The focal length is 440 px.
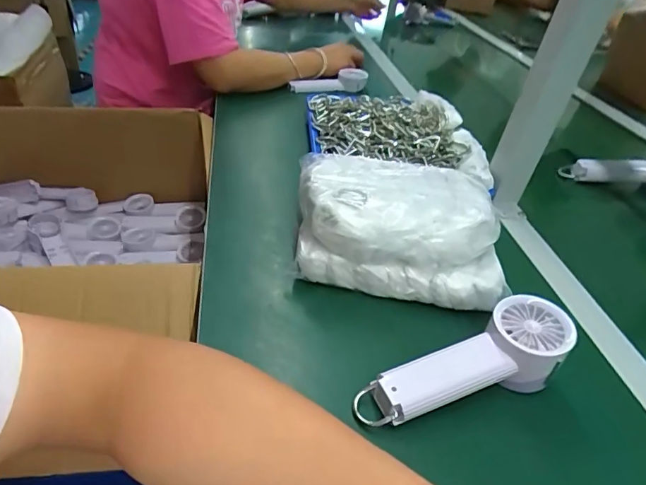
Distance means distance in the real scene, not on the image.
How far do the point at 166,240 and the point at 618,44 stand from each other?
1146 millimetres

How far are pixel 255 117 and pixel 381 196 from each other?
428 mm

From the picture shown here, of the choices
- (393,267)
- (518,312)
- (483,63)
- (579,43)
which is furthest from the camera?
(483,63)

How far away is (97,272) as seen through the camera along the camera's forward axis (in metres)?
0.479

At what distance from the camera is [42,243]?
778 millimetres

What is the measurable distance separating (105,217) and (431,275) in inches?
28.48

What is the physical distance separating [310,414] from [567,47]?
49.9cm

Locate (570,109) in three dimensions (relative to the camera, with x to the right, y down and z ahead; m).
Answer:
(0.647, -0.351, 1.230)

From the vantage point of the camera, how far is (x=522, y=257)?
50.4 centimetres

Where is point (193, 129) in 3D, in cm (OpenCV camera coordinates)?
(-25.1, -21.7, 82.8)

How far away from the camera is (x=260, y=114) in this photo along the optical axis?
32.40 inches

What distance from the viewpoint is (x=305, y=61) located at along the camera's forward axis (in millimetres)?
879

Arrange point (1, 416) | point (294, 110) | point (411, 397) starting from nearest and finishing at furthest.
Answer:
point (1, 416) → point (411, 397) → point (294, 110)

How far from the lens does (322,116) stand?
0.753m

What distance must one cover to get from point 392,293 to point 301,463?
0.241m

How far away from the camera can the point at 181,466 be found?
0.271 meters

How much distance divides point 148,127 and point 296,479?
2.488ft

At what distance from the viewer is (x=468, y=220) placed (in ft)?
1.472

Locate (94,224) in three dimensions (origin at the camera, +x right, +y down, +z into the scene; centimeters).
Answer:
(-47.7, -3.7, 87.7)

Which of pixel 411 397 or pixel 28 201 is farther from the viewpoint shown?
pixel 28 201

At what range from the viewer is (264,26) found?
120.8cm

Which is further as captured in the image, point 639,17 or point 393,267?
point 639,17

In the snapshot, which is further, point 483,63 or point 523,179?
point 483,63
